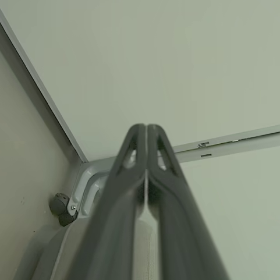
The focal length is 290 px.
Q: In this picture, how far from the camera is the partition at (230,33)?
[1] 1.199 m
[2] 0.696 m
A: 2
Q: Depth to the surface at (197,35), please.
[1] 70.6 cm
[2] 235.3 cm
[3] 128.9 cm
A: 1
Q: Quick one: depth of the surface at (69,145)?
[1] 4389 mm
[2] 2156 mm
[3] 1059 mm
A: 3
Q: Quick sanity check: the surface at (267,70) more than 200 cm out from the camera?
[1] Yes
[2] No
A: 2
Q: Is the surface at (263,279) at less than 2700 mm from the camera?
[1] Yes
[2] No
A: 1
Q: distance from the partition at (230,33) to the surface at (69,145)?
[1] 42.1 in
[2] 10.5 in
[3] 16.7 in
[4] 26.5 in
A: 4
